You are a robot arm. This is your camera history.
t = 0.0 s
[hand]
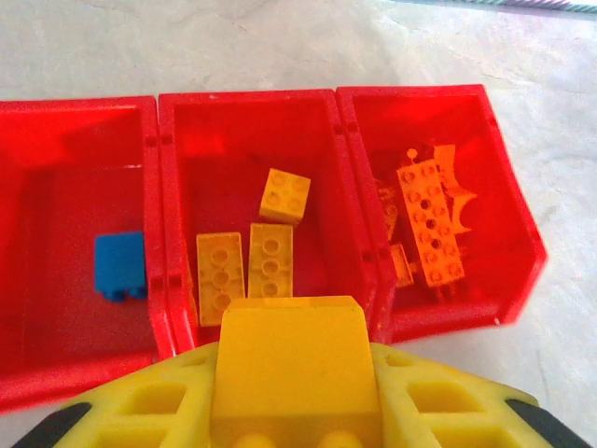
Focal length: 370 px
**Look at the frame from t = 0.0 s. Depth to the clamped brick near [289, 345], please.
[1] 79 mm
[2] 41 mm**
1

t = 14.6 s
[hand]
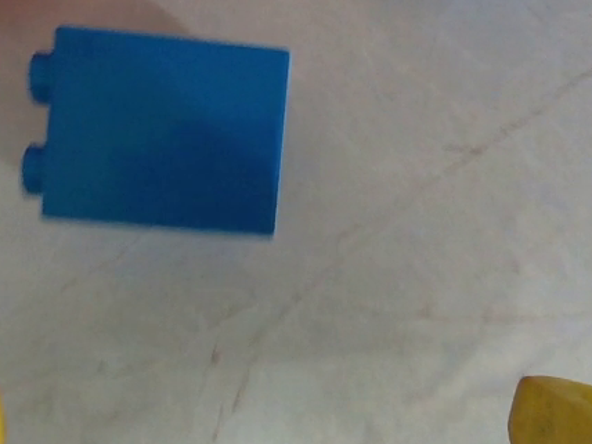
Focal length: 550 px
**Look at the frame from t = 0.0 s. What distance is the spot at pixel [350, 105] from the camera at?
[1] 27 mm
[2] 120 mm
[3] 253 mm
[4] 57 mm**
3

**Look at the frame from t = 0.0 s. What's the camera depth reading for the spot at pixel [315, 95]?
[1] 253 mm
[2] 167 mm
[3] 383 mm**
1

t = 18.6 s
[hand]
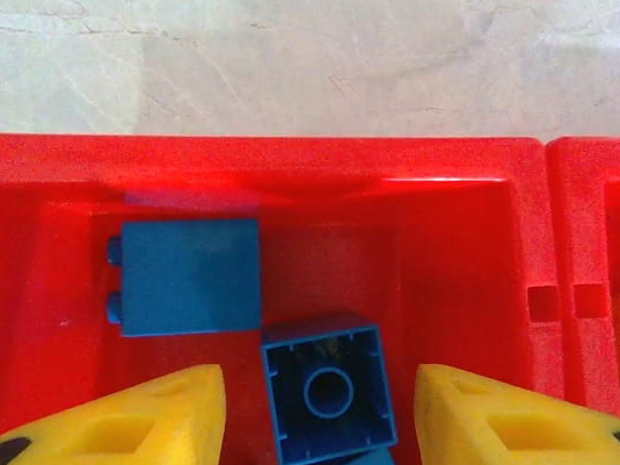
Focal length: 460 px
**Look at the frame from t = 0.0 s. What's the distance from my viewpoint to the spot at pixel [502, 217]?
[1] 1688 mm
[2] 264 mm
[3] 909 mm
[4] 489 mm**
2

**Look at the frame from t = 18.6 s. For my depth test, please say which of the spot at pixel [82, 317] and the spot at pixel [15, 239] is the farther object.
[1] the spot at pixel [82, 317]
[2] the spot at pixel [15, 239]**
1

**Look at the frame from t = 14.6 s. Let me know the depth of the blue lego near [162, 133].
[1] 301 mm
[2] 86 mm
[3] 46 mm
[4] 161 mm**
2

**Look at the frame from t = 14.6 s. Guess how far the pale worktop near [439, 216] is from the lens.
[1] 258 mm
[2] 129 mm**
2

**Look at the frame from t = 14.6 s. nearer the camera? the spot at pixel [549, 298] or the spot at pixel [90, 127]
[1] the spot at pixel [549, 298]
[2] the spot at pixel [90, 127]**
2

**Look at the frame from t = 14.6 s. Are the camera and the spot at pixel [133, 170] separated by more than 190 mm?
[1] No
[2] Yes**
1

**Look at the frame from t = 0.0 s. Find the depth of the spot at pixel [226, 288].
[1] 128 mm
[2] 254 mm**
2

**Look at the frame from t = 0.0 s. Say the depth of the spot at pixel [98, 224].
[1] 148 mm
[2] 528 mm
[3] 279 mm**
3

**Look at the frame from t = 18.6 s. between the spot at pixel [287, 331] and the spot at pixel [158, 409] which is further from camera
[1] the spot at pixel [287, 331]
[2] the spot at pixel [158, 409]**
1

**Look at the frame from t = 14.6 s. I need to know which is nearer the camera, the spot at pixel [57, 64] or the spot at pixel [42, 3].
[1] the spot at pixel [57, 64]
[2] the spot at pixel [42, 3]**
1

